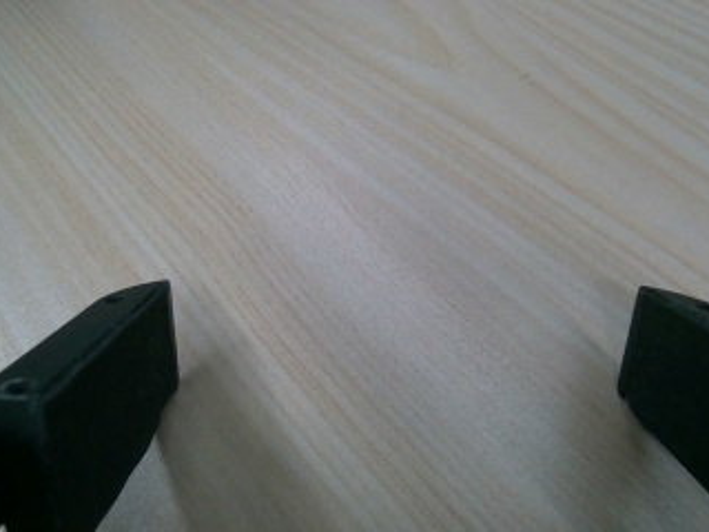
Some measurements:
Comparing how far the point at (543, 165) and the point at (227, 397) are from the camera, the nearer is the point at (227, 397).
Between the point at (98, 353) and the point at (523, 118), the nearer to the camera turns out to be the point at (98, 353).
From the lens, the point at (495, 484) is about 9.0 cm away.
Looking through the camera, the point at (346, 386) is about 9.8 cm away.
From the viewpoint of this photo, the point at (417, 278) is 10.9 cm away.
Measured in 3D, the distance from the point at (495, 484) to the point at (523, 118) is 9.3 cm.
